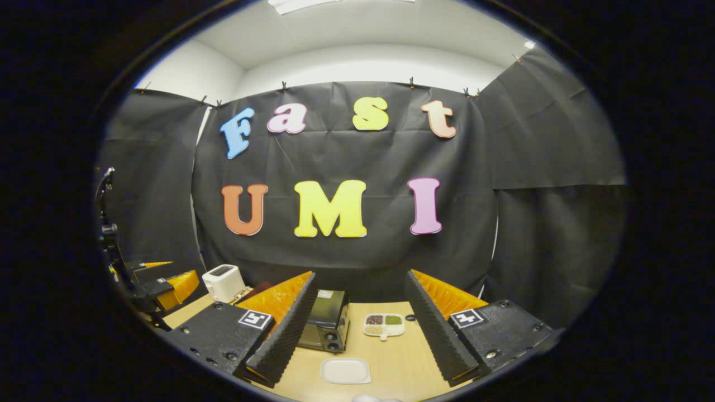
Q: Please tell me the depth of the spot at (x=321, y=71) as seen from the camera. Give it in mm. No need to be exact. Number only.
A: 900
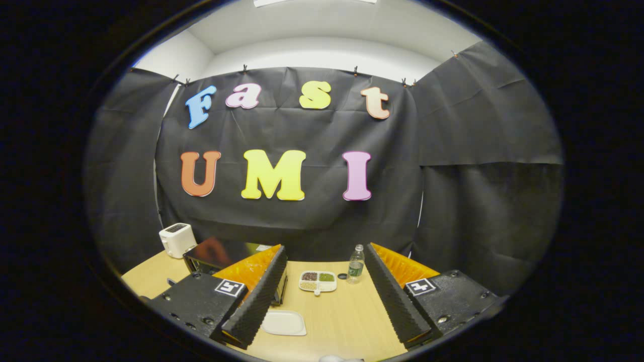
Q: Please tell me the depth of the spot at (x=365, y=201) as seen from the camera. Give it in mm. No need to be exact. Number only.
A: 903
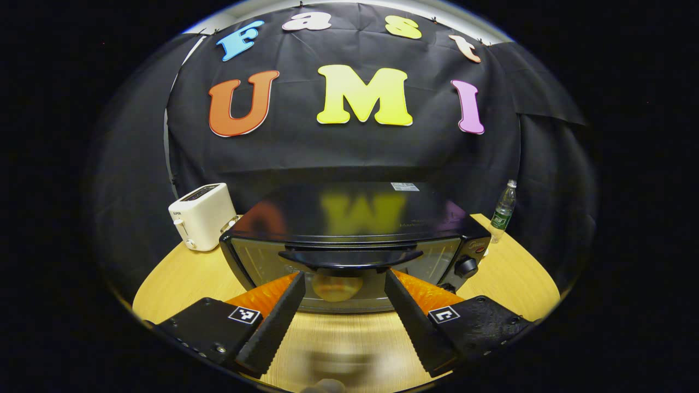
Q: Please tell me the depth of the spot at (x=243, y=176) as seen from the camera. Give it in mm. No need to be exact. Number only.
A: 530
